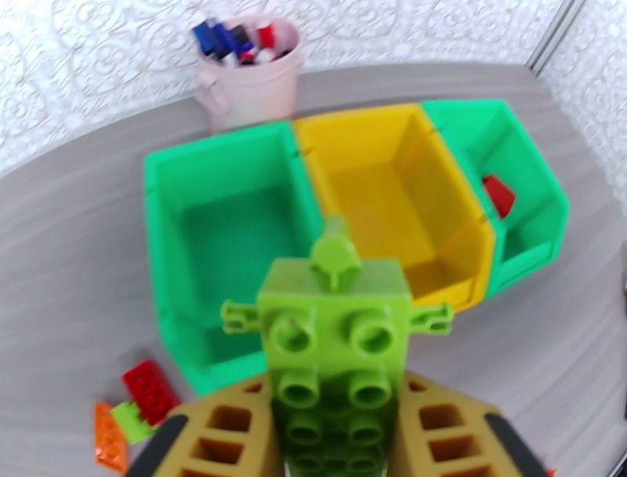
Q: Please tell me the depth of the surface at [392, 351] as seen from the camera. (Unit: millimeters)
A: 62 millimeters or so.
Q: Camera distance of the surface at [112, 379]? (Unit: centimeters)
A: 21.3 centimeters or so.
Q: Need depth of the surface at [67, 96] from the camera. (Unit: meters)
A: Somewhere near 0.275 meters.
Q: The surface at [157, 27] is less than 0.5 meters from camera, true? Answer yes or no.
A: yes
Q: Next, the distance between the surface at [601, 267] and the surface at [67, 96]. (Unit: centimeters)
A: About 74.7 centimeters, straight-line.
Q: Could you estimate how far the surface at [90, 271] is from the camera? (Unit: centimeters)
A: 25.0 centimeters or so.
